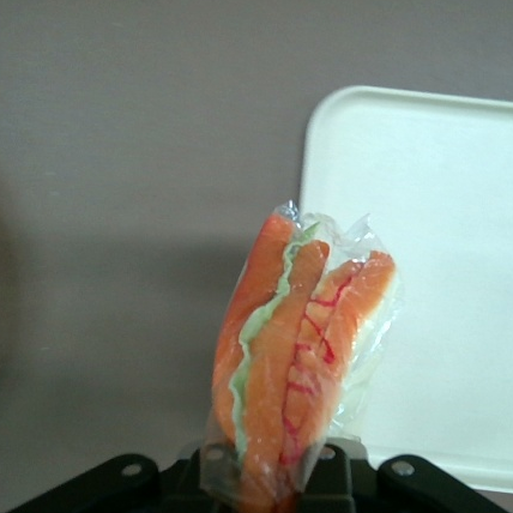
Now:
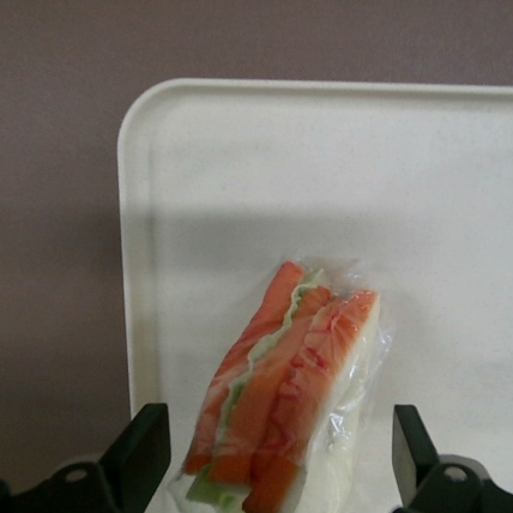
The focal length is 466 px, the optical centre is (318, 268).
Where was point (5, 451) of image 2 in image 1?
[172, 366]
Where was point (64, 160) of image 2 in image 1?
[259, 137]
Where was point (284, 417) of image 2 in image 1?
moved
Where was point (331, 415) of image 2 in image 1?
moved
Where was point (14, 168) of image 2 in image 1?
[219, 141]
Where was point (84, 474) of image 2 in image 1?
on the gripper
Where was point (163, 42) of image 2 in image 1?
[348, 58]
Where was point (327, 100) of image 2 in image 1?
[464, 110]
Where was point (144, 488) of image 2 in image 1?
on the gripper
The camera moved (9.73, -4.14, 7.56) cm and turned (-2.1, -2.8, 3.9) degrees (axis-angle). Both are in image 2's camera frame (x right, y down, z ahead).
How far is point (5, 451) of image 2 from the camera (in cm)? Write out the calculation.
Match in image 1: (172, 366)
Lens distortion: small
With the camera's turn undone = (172, 366) rotated by (2.1, 2.8, -3.9) degrees = (204, 356)
Shift in x = 204 - 5 = 199 px
Pixels from centre = 204 - 318 = -114 px
Depth = (focal length * move right - pixels from centre * move ahead) / shift = (466 * 9.73 - (-114) * 7.56) / 199 = (4534.18 - (-861.84)) / 199 = 5396.02 / 199 = 27.1 cm
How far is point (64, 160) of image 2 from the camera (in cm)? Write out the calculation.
Match in image 1: (259, 137)
Lens distortion: small
With the camera's turn undone = (259, 137) rotated by (2.1, 2.8, -3.9) degrees = (272, 123)
Shift in x = 272 - 64 = 208 px
Pixels from centre = 272 - 318 = -46 px
Depth = (focal length * move right - pixels from centre * move ahead) / shift = (466 * 9.73 - (-46) * 7.56) / 208 = (4534.18 - (-347.76)) / 208 = 4881.94 / 208 = 23.5 cm
